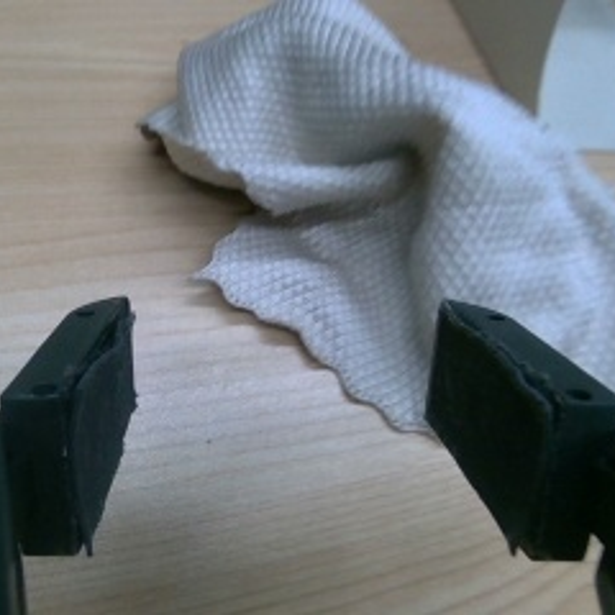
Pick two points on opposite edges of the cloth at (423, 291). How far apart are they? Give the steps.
True span ~ 9.0 cm
Endpoints: (347, 390), (548, 131)
Apparent span = sqrt((548 - 347)**2 + (390 - 131)**2) = 328 px
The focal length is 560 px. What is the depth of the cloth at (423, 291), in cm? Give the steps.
Depth = focal length * true span / apparent span = 560 * 9.0 / 328 = 15.4 cm
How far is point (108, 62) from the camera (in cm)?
21.5
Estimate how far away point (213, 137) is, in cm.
16.6
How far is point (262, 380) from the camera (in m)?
0.149
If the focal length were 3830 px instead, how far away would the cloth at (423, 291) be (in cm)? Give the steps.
Depth = focal length * true span / apparent span = 3830 * 9.0 / 328 = 105.1 cm
